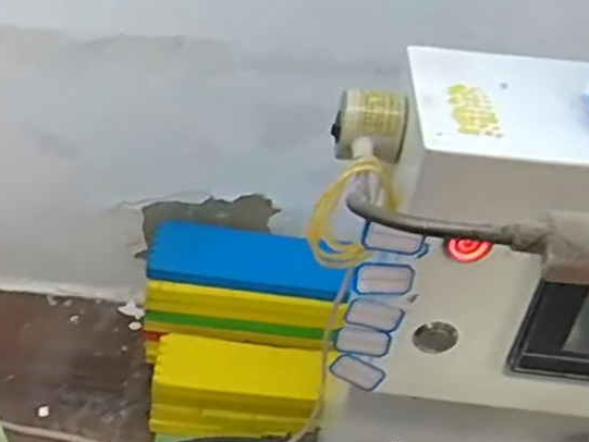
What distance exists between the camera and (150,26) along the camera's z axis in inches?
22.79

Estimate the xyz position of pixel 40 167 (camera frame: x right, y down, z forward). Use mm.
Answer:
(-214, -46, 648)

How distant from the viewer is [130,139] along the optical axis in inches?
24.99

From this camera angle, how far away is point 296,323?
2.039 ft

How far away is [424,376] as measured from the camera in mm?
414

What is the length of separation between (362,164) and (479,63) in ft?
0.276

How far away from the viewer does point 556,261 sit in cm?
24.4

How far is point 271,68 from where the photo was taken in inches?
23.50

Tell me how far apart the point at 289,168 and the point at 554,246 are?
416mm

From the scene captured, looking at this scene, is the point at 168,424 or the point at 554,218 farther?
the point at 168,424

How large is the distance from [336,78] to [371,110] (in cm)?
22.0

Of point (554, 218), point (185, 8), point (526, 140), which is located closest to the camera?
point (554, 218)

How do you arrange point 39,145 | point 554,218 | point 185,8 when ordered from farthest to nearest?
point 39,145 → point 185,8 → point 554,218

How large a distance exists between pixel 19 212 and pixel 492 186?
1.496 ft

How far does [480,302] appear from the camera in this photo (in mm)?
384

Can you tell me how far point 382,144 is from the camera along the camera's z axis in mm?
389

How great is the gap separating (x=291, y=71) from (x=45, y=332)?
310mm

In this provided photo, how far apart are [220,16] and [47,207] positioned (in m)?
0.231

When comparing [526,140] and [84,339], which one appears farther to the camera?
[84,339]

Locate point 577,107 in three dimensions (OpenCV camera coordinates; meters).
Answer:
(0.126, -0.051, 0.378)

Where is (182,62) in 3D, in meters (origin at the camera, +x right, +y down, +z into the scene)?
(-0.085, -0.119, 0.596)

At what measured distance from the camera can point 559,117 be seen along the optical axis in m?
0.371

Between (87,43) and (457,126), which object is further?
(87,43)
